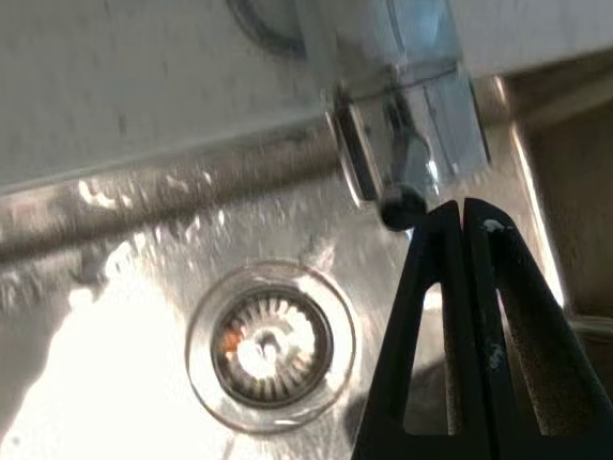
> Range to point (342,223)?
About 51.2 cm.
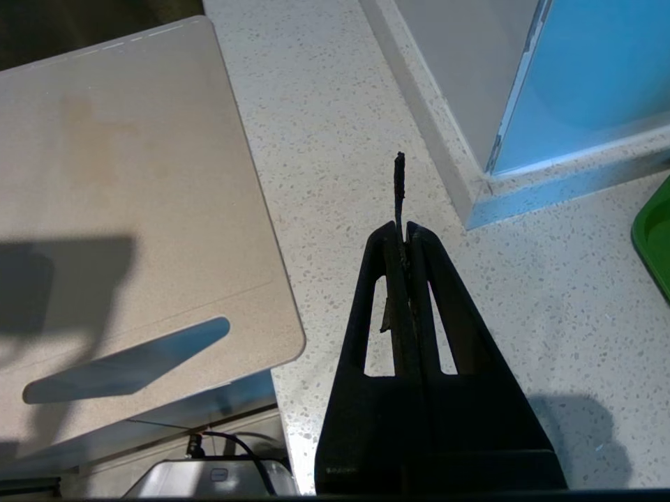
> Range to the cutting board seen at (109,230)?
About 39.3 cm.
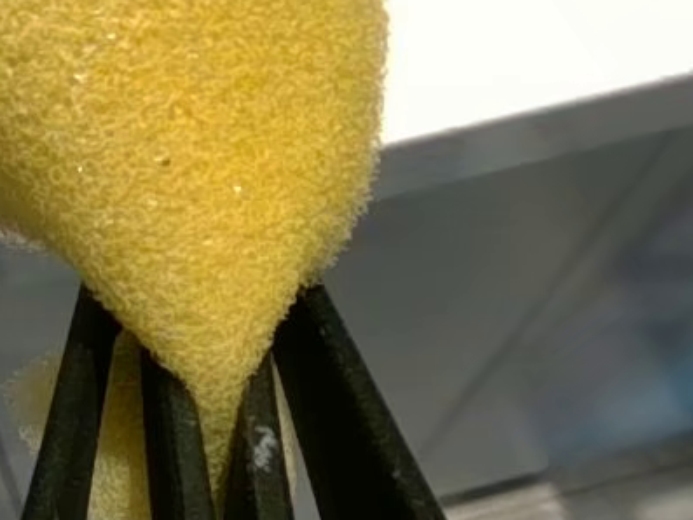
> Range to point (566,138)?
About 44.7 cm.
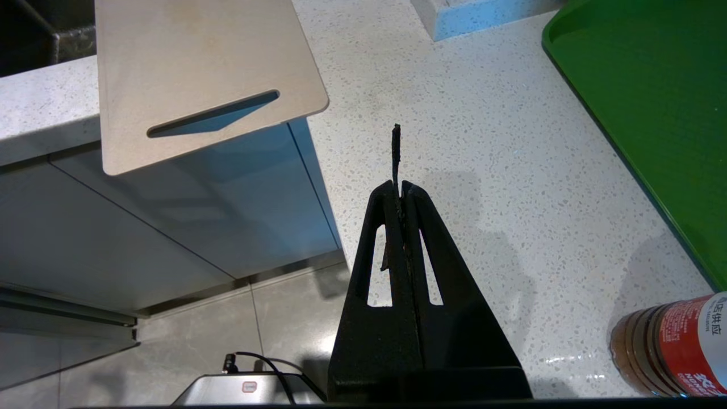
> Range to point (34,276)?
About 74.3 cm.
